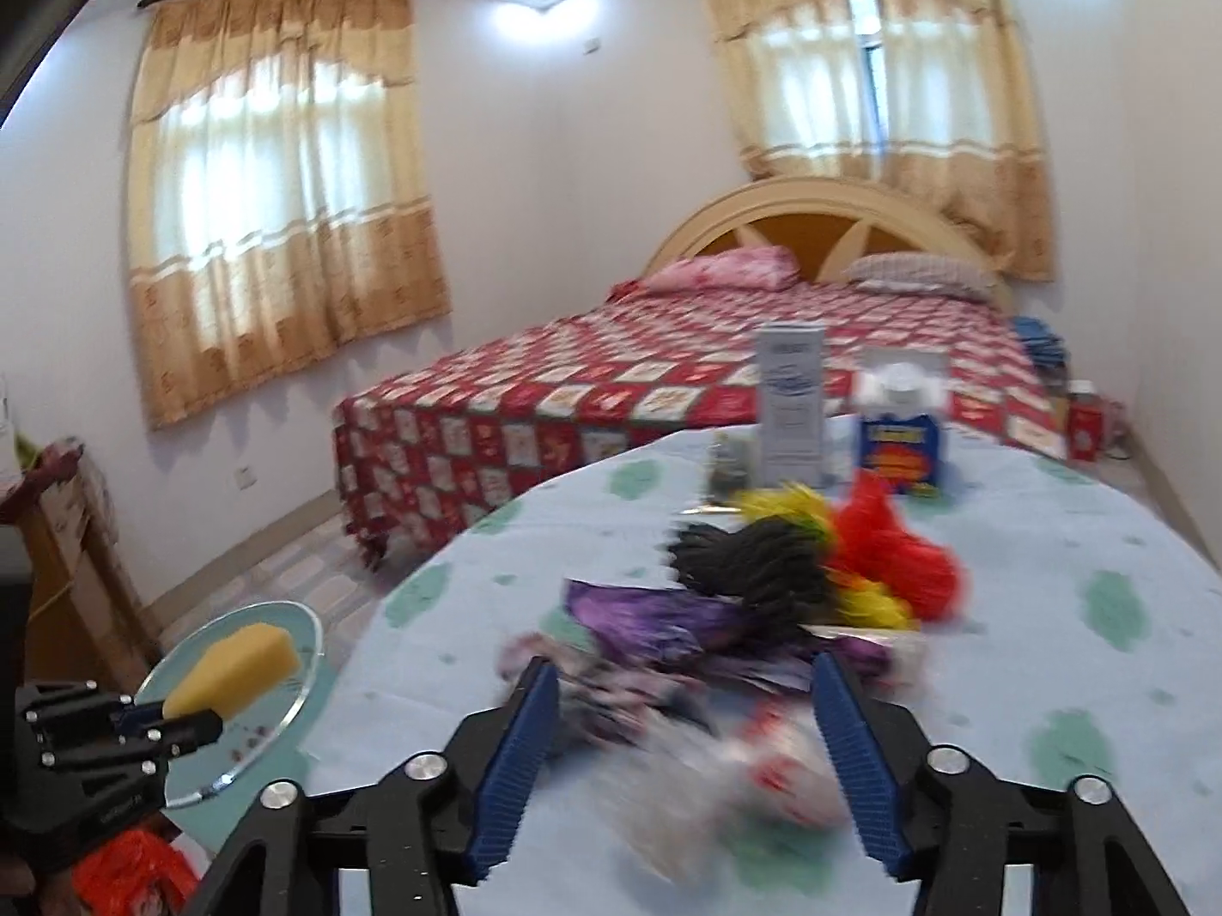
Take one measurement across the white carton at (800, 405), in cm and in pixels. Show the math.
True span ≈ 5.2 cm
Opposite edges: (758, 405), (824, 405)
Span in pixels = 824 - 758 = 66 px
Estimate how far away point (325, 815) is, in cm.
6.1
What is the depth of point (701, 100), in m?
2.125
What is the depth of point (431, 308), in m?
2.222
